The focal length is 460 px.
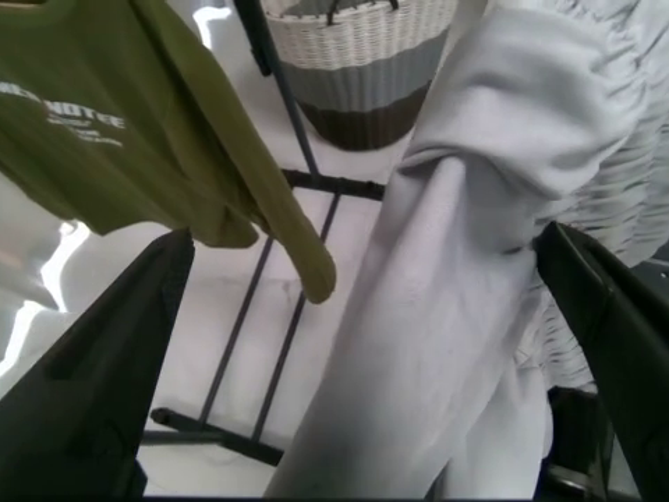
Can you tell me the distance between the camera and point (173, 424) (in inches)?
42.71

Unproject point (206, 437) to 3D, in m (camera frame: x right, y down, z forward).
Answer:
(-0.285, 0.419, 1.007)

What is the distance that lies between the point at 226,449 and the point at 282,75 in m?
0.852

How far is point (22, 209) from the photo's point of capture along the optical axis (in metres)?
1.203

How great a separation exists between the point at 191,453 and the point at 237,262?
19.61 inches

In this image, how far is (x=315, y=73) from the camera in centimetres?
106.8

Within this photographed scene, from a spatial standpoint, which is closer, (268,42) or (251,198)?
(251,198)

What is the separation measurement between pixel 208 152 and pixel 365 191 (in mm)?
845

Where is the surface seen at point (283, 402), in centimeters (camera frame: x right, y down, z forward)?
(-12.1, 36.4, 108.4)

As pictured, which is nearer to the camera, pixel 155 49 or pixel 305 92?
pixel 155 49

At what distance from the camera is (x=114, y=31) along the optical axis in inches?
13.56

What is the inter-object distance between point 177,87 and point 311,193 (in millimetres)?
933

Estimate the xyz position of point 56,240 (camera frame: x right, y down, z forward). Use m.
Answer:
(-0.828, -0.031, 1.331)

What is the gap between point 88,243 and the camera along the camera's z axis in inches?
53.70

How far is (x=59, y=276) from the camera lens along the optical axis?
1.336m

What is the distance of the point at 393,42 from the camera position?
100.4 cm

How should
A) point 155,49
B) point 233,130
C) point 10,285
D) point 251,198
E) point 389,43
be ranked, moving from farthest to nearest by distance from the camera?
1. point 10,285
2. point 389,43
3. point 251,198
4. point 233,130
5. point 155,49

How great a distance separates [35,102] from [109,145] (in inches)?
3.06

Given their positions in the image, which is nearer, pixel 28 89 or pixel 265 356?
pixel 28 89

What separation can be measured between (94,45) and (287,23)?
66.6 centimetres

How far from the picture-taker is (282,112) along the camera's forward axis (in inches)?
57.58

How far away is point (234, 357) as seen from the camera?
114.9 cm

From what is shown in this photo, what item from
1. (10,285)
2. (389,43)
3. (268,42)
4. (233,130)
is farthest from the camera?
(10,285)
